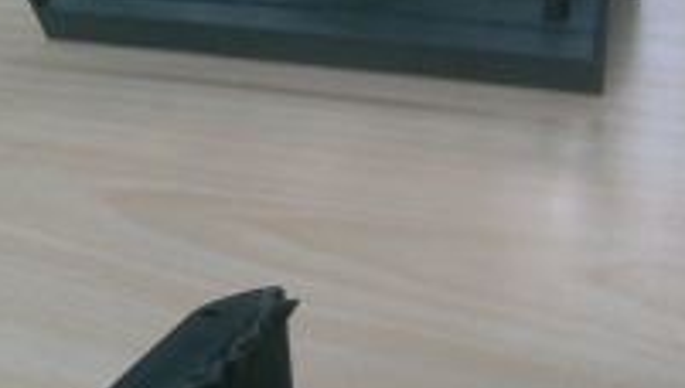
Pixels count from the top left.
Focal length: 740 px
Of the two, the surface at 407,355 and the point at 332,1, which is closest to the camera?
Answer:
The surface at 407,355.
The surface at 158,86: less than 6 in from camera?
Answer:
No.
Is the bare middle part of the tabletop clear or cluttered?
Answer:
It is clear, with nothing lying on it.
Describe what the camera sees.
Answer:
A light wood-grain surface has part of a dark, shallow, tray-like object at the top, and a dark gripper finger pokes in from the bottom edge.
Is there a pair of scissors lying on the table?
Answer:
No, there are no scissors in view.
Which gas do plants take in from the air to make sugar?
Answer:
Carbon dioxide
